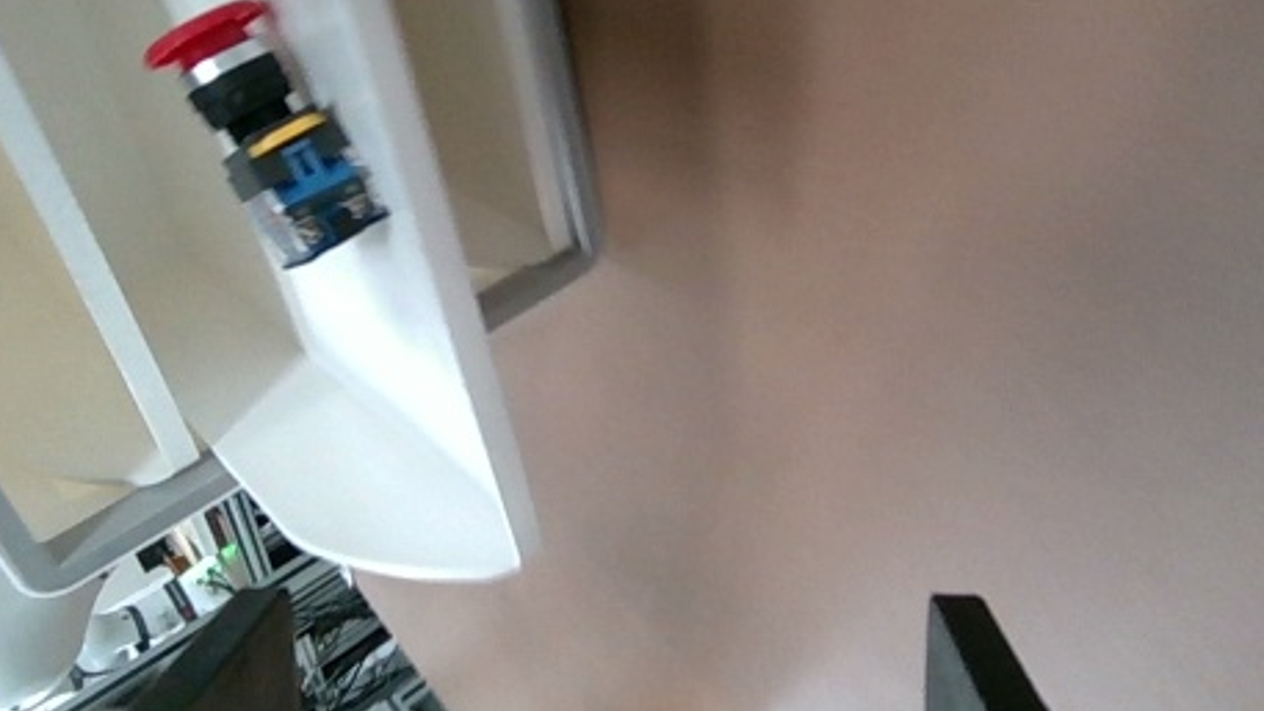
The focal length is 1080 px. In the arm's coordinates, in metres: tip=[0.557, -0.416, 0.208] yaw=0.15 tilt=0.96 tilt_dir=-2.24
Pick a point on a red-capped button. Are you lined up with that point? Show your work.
Red-capped button: pixel (222, 26)
Spot straight below the gripper: (1215, 124)
Offset right in the image ~ -0.236 m
Offset up in the image ~ 0.001 m
Image right, in the arm's axes = (cos(yaw), sin(yaw)) = (cos(0.15), sin(0.15)) = (0.989, 0.149)
Image up, in the arm's axes = (-sin(yaw), cos(yaw)) = (-0.149, 0.989)
Move = offset right * image right + offset up * image up = -0.236 * (0.989, 0.149) + 0.001 * (-0.149, 0.989) = (-0.234, -0.034) m
Goal = tip + move = (0.557, -0.416) + (-0.234, -0.034) = (0.323, -0.450) m
Length of the move = sqrt((-0.234)**2 + (-0.034)**2) = 0.236 m
Lined up (within 0.02 m)? 0.236 >= 0.02, so no
